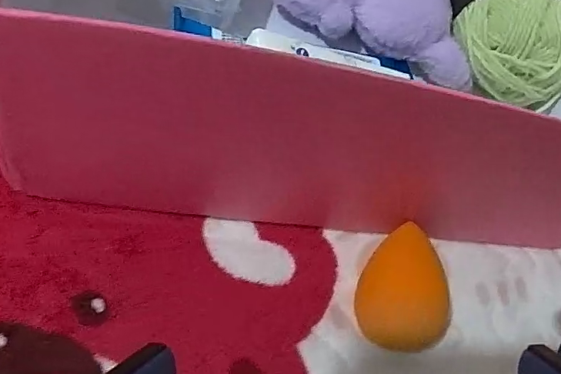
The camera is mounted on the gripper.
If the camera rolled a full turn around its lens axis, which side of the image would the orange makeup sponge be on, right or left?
Right
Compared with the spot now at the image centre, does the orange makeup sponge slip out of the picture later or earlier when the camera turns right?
Later
